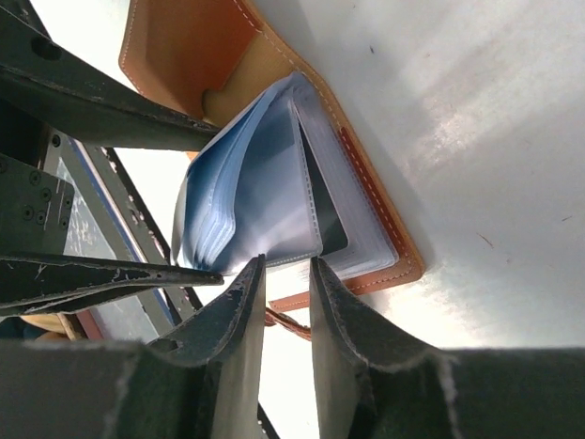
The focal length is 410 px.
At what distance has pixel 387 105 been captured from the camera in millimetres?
125

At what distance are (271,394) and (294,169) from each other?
192mm

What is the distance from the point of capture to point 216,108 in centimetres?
17.3

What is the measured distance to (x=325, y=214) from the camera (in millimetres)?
137

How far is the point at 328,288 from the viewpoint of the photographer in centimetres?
10.8

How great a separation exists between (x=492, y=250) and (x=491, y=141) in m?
0.032

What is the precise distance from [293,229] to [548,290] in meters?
0.077

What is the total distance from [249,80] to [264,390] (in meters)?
0.213

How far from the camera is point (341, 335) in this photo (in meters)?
0.079

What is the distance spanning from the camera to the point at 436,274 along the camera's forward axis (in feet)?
0.447

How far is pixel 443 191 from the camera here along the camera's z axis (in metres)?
0.122

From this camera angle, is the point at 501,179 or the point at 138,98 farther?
the point at 138,98

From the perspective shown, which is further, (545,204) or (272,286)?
(272,286)

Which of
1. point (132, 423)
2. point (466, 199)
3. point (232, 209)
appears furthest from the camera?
point (232, 209)

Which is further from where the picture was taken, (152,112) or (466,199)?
(152,112)

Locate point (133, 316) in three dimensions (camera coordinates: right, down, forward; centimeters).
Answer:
(-18.0, 11.0, 45.7)

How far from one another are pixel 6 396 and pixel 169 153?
0.232 m

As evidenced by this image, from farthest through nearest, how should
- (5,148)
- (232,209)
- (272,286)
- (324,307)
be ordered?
1. (272,286)
2. (5,148)
3. (232,209)
4. (324,307)

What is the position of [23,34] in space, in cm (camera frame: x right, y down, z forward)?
(-8.8, -6.1, 13.1)

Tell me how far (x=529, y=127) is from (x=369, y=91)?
48 mm

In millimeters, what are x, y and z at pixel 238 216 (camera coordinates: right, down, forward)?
(-20, -1, 150)

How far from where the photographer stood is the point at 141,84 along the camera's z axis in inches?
7.10

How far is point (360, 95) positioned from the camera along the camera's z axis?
13.1cm
